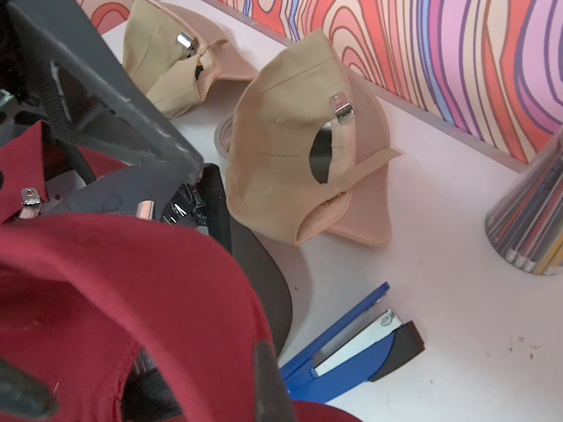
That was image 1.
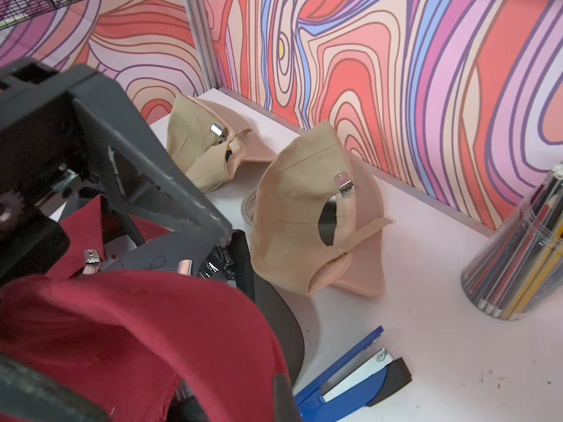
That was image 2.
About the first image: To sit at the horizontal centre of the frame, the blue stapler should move left.
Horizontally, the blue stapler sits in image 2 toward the right.
